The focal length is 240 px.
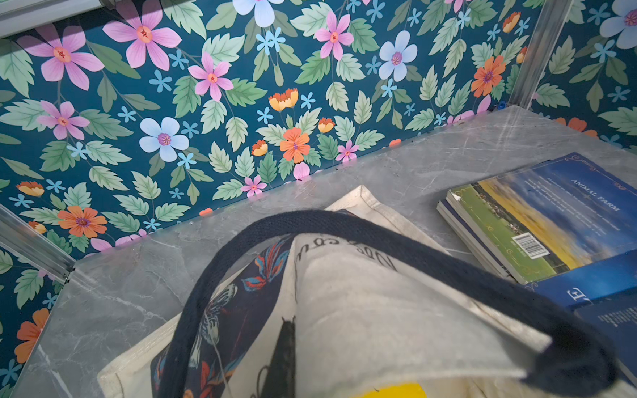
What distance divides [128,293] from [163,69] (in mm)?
385

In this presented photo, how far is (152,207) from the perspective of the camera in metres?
0.517

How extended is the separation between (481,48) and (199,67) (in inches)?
22.32

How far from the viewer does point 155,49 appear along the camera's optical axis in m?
0.365

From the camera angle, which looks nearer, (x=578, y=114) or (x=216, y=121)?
(x=216, y=121)

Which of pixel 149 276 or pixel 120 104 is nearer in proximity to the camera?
pixel 120 104

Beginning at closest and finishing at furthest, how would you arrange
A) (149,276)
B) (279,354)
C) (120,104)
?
1. (279,354)
2. (120,104)
3. (149,276)

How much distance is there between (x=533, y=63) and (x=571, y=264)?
486 millimetres

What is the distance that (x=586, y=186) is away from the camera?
1.181ft

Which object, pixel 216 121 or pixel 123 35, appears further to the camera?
pixel 216 121

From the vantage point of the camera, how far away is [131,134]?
1.386 ft

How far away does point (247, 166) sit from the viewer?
0.535m

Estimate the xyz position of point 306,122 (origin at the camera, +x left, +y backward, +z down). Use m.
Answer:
(0.029, -0.515, -0.153)

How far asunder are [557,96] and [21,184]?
43.66 inches

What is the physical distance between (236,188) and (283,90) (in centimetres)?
23.3

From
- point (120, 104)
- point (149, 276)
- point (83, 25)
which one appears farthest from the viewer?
point (149, 276)

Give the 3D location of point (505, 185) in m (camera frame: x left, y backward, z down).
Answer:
(-0.278, -0.384, -0.019)

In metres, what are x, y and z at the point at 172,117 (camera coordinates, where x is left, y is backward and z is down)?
(0.272, -0.429, -0.142)

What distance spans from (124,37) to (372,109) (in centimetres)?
45.8

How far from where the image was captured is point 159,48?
1.202 feet

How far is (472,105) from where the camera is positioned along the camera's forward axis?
0.616m

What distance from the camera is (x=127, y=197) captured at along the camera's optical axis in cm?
48.8

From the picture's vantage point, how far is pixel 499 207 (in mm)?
362
